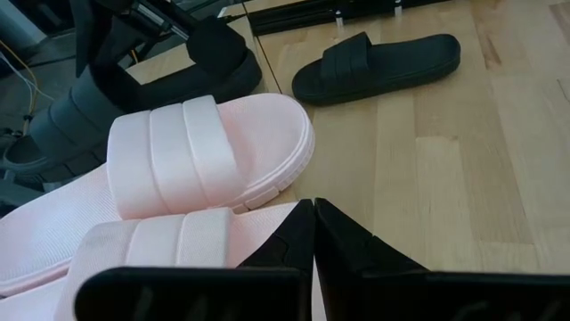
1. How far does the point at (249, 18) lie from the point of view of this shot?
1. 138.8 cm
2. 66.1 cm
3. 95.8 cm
2
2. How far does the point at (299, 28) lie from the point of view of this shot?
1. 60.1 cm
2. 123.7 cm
1
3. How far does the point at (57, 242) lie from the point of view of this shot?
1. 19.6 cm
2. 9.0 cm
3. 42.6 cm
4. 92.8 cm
1
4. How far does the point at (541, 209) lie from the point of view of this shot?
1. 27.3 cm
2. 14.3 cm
1
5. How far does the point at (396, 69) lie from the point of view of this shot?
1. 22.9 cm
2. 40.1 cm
2
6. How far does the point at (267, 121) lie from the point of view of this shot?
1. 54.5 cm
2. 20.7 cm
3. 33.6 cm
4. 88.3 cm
2
